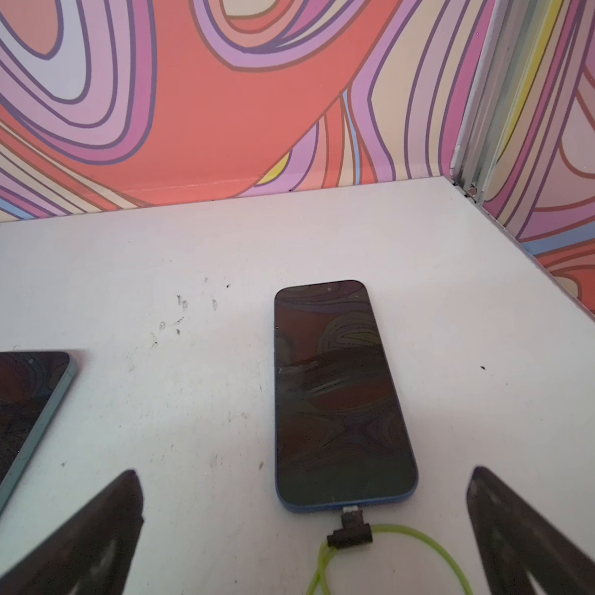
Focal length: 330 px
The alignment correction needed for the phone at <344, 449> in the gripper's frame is 2 cm to the right and 6 cm down.
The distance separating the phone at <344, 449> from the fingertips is 9 cm.
